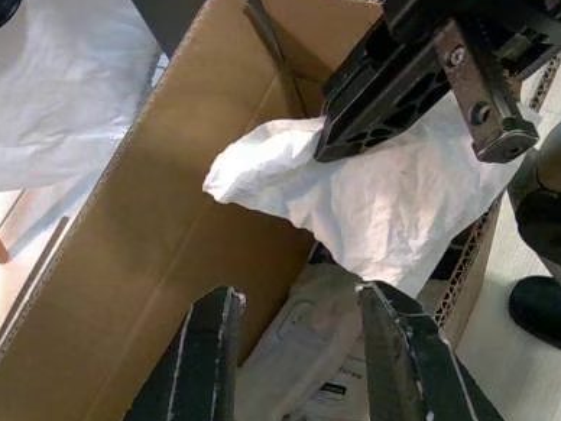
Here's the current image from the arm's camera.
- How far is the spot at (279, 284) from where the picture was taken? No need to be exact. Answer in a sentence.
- Looking through the camera, the spot at (279, 284) is about 59 centimeters away.
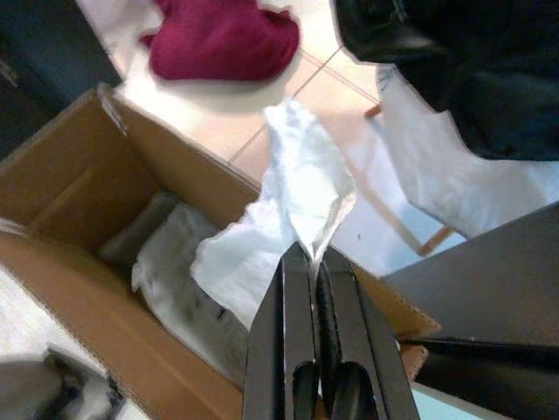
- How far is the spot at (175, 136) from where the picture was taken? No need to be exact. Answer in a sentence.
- Looking through the camera, the spot at (175, 136) is about 35 centimeters away.
